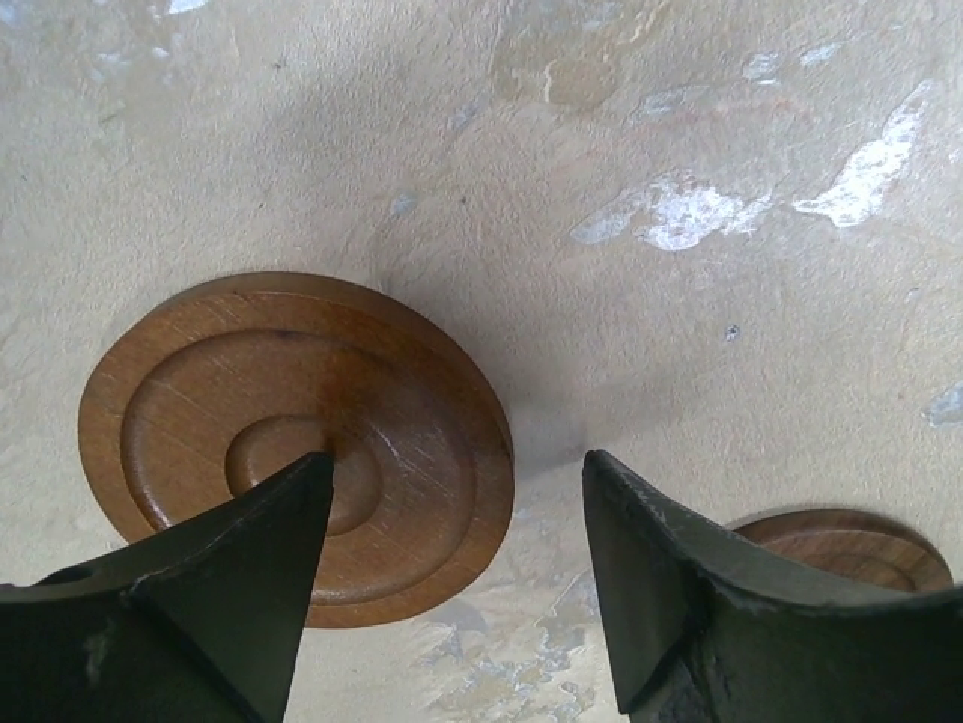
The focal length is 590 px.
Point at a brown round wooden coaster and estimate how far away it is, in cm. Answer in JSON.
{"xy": [259, 369], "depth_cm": 13.5}
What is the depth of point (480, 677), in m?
0.206
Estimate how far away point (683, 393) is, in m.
0.147
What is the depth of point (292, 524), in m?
0.116
